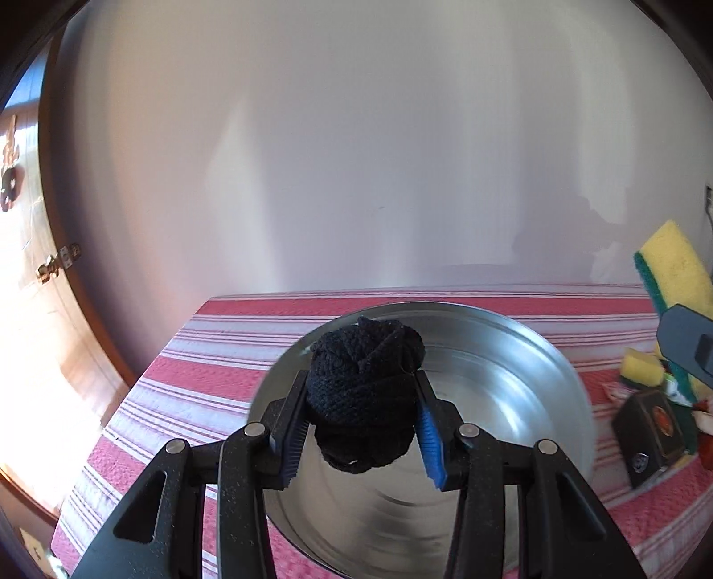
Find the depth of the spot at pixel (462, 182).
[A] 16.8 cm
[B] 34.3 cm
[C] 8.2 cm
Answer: B
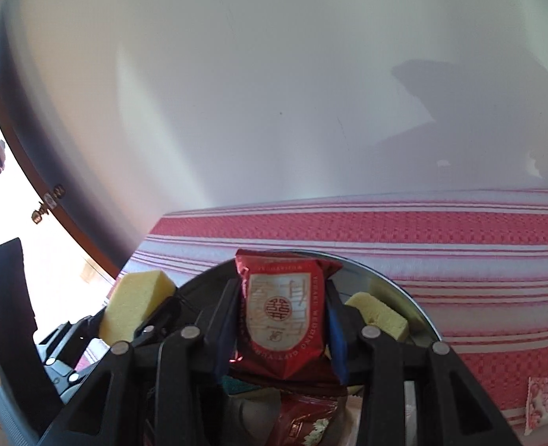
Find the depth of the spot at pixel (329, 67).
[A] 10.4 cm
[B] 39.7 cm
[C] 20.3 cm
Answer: C
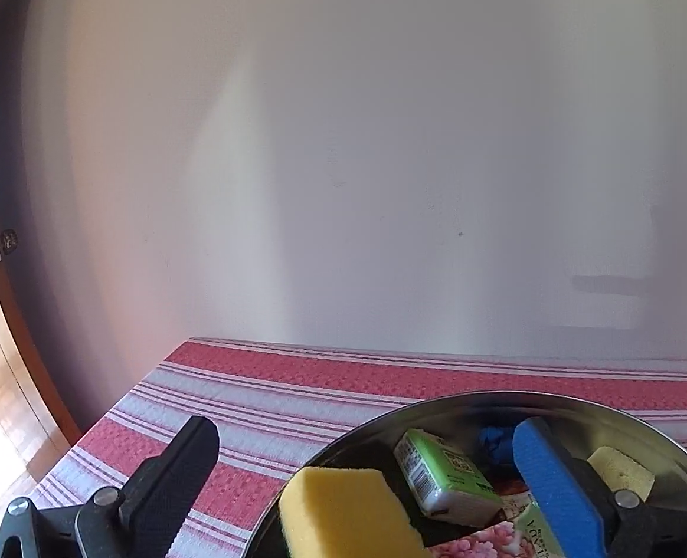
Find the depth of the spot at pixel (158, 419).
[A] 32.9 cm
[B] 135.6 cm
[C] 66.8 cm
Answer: A
